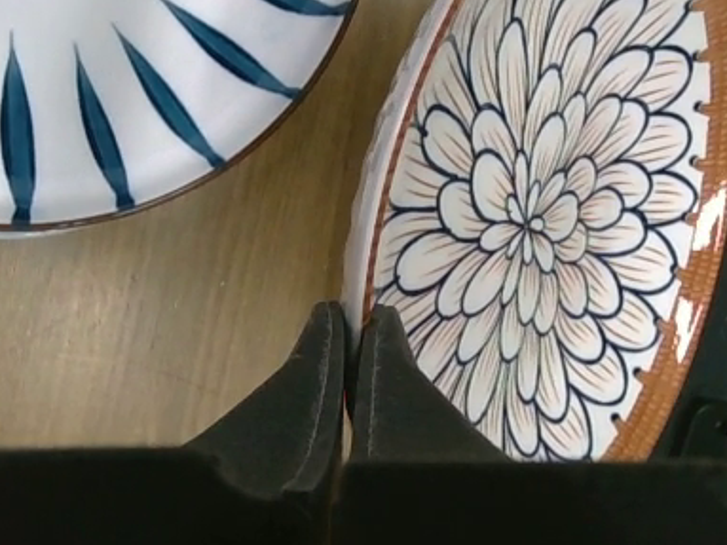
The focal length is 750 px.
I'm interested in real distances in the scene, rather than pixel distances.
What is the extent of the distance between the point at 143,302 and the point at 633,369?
18.0 cm

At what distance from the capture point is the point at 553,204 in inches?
9.33

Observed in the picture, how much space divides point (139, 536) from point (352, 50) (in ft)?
0.832

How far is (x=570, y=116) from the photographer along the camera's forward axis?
235mm

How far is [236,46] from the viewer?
22.0 cm

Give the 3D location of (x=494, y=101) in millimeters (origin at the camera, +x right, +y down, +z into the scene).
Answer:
(37, -48, 205)

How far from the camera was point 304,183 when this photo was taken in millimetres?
277

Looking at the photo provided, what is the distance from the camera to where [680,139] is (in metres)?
0.262

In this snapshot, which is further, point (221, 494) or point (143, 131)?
point (143, 131)

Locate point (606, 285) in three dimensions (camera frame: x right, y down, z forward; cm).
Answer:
(8.8, 0.5, 26.5)

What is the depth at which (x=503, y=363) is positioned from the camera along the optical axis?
0.226m

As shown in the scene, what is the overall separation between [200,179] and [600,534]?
7.83 inches

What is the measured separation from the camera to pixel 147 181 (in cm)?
22.0

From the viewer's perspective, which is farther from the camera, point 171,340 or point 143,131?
point 171,340

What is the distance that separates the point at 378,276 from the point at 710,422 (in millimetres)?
221

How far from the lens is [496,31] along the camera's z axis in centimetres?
19.5

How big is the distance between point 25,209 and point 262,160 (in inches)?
3.39

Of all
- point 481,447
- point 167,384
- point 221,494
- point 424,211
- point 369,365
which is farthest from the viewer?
point 167,384

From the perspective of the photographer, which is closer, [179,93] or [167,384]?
[179,93]

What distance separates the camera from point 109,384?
280mm

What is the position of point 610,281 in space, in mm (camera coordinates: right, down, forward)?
(89, 3, 266)

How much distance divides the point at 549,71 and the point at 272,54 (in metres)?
0.084

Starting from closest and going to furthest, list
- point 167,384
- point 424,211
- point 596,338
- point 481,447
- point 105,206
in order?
1. point 481,447
2. point 424,211
3. point 105,206
4. point 596,338
5. point 167,384
